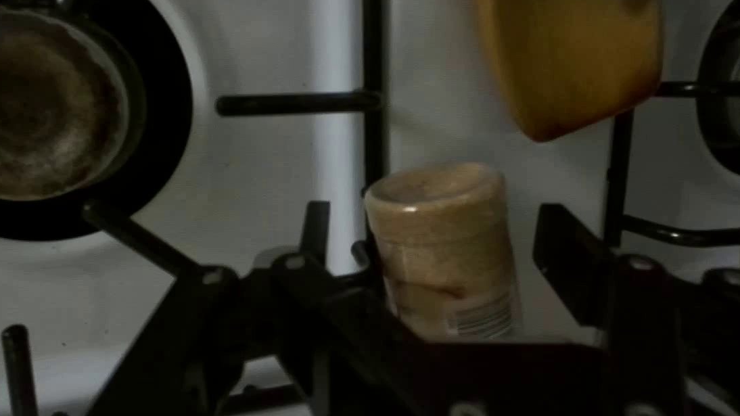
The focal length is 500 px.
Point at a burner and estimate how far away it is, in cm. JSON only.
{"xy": [16, 104], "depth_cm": 15.5}
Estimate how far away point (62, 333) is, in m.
0.18
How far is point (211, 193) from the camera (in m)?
0.19
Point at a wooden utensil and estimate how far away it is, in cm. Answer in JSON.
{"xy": [571, 43], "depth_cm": 17.6}
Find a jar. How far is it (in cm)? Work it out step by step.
Position in the image: (445, 261)
Edge pixels: (381, 262), (511, 246)
Size in the image = √((511 - 381)² + (262 - 246)²) = 131 px
Physical size ≈ 4.0 cm
Depth = focal length · physical size / size in the image = 500 · 4.0 / 131 = 15.3 cm
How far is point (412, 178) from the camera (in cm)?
17.1
